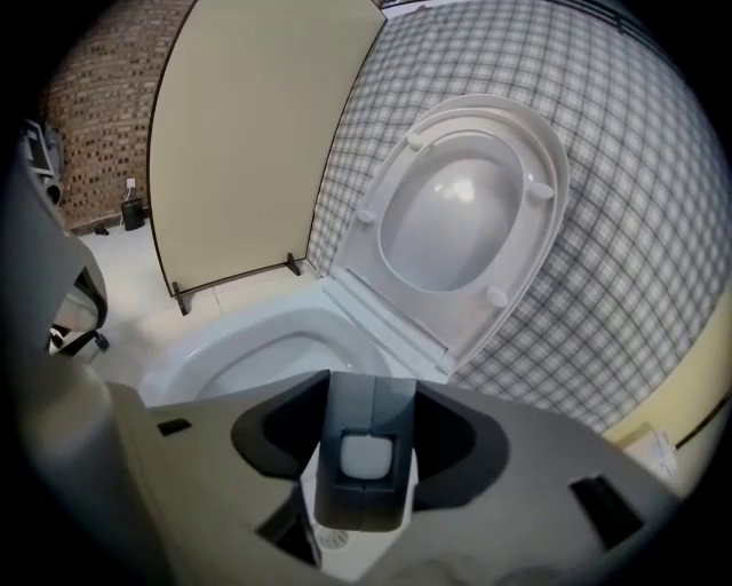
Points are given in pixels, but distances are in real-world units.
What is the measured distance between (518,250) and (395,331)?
26.6cm

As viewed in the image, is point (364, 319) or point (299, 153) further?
point (299, 153)

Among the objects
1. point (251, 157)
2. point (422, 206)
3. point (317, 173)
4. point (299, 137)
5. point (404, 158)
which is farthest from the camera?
point (317, 173)

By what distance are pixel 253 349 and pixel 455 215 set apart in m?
0.49

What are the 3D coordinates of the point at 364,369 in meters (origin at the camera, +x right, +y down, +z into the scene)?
(-0.006, 0.172, 0.361)

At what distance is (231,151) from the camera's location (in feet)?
1.65

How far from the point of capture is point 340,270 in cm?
43.5

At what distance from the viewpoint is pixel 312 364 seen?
0.41 metres

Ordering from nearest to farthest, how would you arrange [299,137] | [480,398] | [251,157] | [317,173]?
[480,398]
[251,157]
[299,137]
[317,173]

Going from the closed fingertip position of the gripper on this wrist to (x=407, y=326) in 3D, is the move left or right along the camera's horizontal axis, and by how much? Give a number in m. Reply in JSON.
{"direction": "right", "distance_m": 0.091}

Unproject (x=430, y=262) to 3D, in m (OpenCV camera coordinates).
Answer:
(0.136, -0.061, 0.356)

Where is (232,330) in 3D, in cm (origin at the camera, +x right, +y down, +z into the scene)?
(-22.5, 6.6, 24.4)

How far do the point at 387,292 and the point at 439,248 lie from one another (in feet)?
0.48

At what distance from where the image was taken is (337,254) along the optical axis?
1.397 feet

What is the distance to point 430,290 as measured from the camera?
364mm

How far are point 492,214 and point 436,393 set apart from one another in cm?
34.4

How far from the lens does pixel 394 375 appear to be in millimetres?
286

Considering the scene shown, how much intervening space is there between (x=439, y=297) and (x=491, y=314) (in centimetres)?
9.5

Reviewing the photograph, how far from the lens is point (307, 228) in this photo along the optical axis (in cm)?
107.7

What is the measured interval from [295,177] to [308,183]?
91mm

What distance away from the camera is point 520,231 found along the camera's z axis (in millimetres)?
209

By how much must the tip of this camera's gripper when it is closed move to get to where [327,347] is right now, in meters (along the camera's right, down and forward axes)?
(-0.095, 0.094, 0.325)

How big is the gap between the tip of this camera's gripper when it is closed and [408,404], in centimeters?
4.0

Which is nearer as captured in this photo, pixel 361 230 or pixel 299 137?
pixel 361 230

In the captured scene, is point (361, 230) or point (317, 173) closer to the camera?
point (361, 230)

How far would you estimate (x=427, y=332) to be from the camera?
1.112 ft

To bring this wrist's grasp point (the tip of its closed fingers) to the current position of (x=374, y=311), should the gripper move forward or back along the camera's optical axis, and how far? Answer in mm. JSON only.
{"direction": "forward", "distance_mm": 262}
